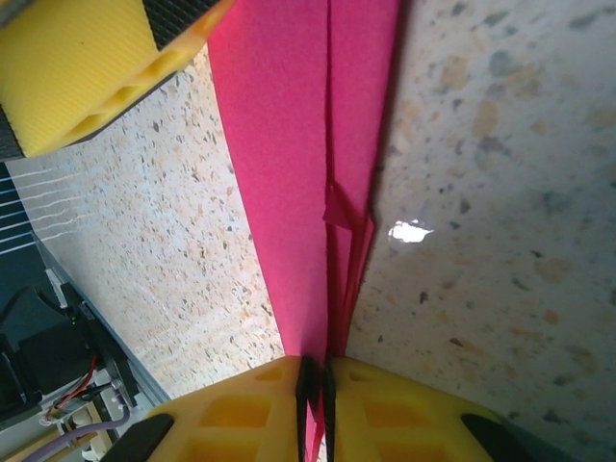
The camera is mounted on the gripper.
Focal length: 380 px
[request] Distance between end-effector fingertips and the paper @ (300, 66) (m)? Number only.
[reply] 0.070
